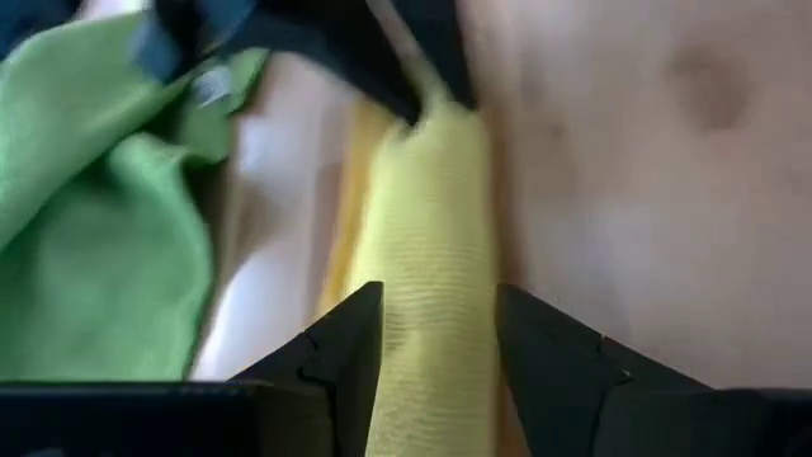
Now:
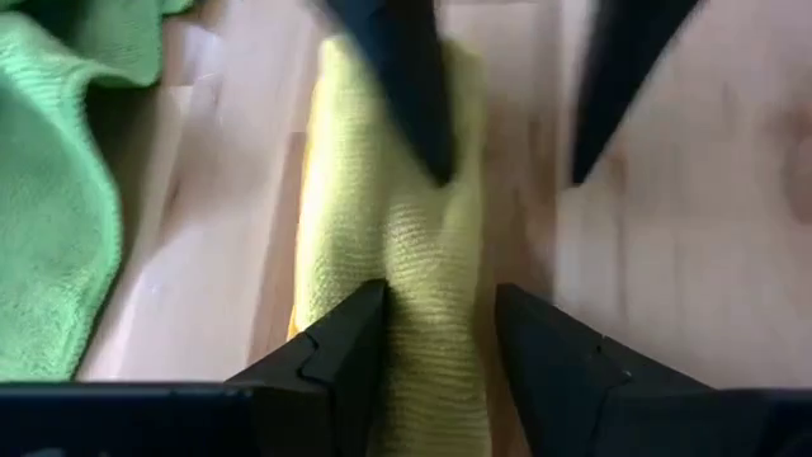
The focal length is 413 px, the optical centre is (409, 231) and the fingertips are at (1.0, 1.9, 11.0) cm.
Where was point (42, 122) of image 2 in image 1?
[156, 194]
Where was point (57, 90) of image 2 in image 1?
[164, 173]
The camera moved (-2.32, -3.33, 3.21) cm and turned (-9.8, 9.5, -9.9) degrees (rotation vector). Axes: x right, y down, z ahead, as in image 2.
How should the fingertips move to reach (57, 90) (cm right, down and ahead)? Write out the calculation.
Match in image 1: (164, 173)
Lens distortion: small
Without the rotation = (164, 173) rotated by (9.8, -9.5, 9.9) degrees = (67, 30)
Parallax in y = 30 − 90 = -60 px
Pixels from centre = 30 − 231 = -201 px
Depth = (focal length × move down − pixels from centre × move ahead) / parallax = (413 × (-3.33) − (-201) × 3.21) / (-60) = (-1375.29 − (-645.21)) / (-60) = -730.08 / (-60) = 12.2 cm
Right of the camera ≈ -10.6 cm
Down from the camera ≈ -4.2 cm
From the fingertips = (right, down, depth) − fingertips = (-10.6, -4.2, 12.2) − (1.0, 1.9, 11.0) = (-11.6, -6.1, 1.2) cm
Would the fingertips close on that exact spot? no
